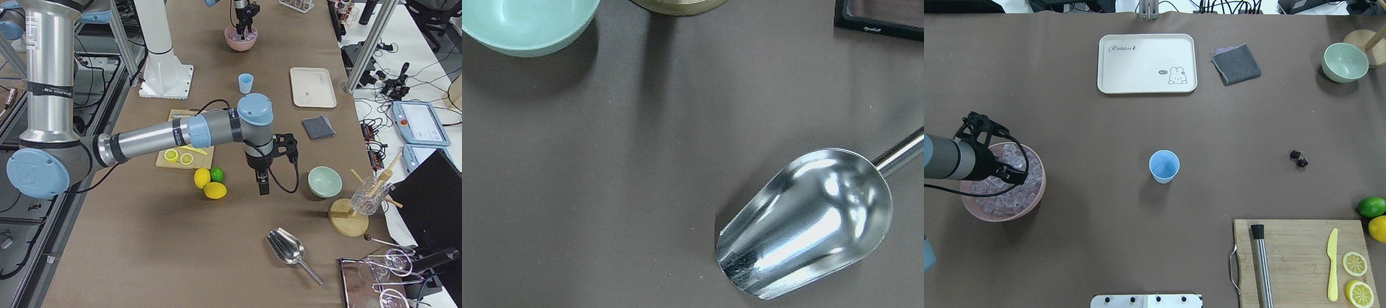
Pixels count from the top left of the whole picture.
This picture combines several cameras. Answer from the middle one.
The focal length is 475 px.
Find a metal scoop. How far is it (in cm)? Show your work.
Position in the image: (805, 217)
Opposite edges: (826, 148), (873, 249)
Size in the image = √((873 − 826)² + (249 − 148)²) = 111 px
Real size ≈ 9.1 cm
Distance from the camera = focal length × real size ÷ size in the image = 475 × 9.1 ÷ 111 = 38.9 cm
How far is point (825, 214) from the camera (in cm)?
40.4
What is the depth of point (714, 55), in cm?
44.1
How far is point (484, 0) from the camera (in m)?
0.412
